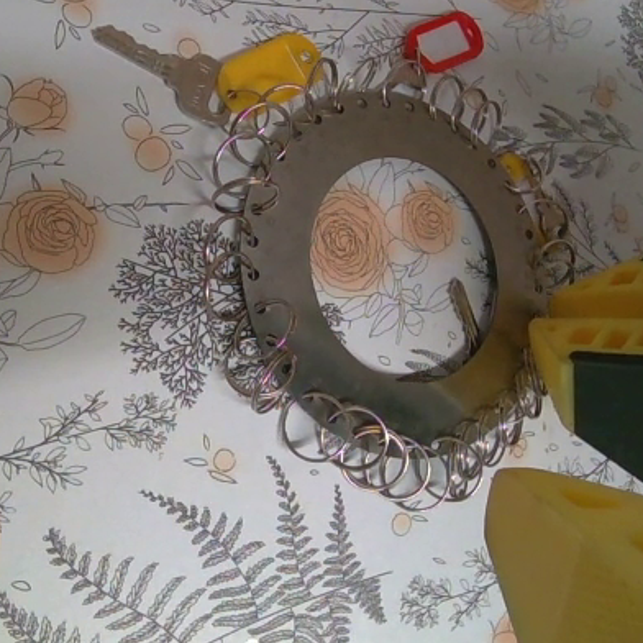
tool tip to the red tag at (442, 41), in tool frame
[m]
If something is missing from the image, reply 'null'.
0.089 to the right, 0.039 up and 0.222 forward
